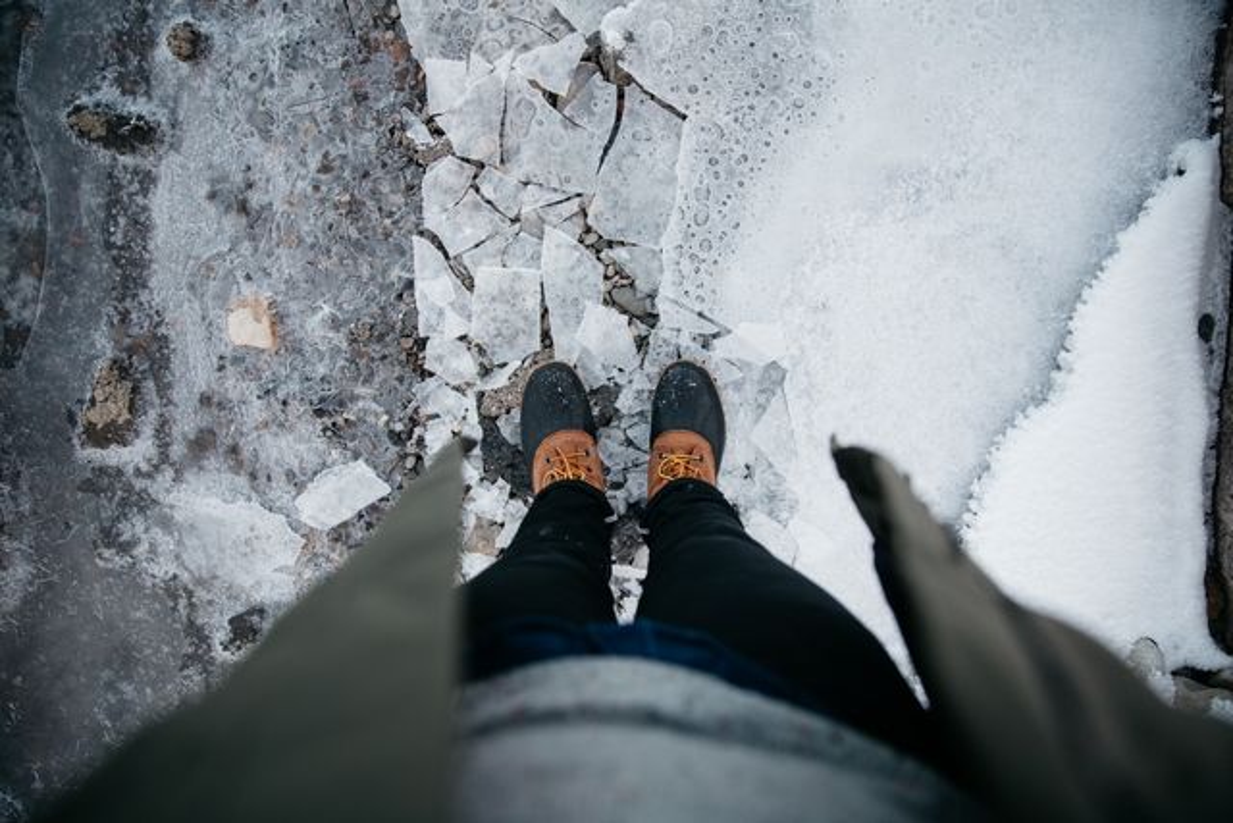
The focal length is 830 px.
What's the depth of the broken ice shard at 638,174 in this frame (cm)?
About 131.0 cm.

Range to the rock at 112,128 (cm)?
Maybe 132.9 cm.

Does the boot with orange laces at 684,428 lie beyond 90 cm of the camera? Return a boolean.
true

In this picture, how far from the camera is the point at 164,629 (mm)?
That's 1399 mm.

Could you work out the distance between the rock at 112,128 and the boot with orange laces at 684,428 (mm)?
About 1037 mm apart.

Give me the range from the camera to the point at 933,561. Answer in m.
It's about 0.717 m away.

